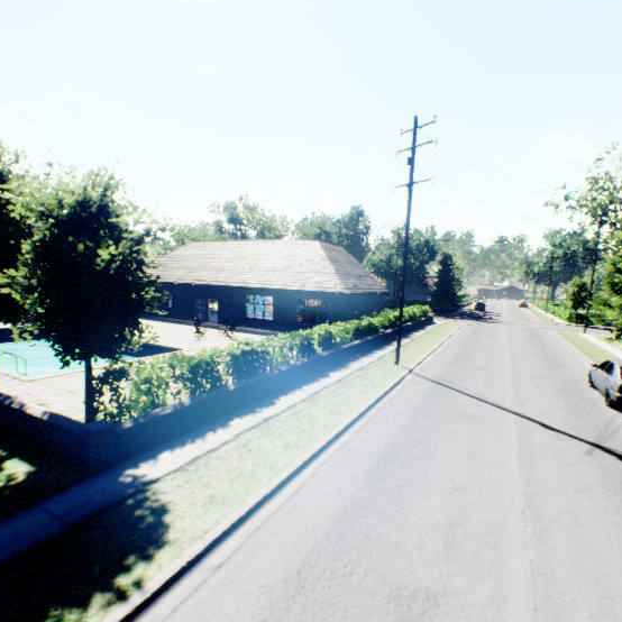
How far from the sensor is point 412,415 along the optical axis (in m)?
11.5

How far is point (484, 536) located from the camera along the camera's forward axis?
19.5ft

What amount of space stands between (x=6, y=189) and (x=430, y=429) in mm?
15448

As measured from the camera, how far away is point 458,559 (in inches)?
212

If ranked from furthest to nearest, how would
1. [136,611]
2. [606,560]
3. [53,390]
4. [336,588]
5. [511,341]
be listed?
[511,341], [53,390], [606,560], [336,588], [136,611]

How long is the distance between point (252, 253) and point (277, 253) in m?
2.88

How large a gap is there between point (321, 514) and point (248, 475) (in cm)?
181

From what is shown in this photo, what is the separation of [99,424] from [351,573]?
5.67 metres

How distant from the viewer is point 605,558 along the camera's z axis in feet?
18.1

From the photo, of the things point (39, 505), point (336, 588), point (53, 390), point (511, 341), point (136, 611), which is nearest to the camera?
point (136, 611)

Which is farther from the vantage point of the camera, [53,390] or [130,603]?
[53,390]

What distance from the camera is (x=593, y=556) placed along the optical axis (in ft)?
18.2

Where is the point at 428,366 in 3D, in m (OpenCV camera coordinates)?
(6.21, 2.96, 18.82)

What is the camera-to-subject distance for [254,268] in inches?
1254

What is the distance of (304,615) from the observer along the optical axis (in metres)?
4.36

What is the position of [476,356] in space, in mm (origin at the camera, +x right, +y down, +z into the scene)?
(10332, 2864, 22188)

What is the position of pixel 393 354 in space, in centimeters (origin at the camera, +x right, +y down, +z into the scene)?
(491, 259, 2117)

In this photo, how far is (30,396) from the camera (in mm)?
11670

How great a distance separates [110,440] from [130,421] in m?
0.61

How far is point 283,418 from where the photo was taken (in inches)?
415

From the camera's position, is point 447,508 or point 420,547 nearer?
point 420,547

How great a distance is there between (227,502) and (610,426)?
480 inches

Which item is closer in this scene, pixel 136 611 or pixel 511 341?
pixel 136 611
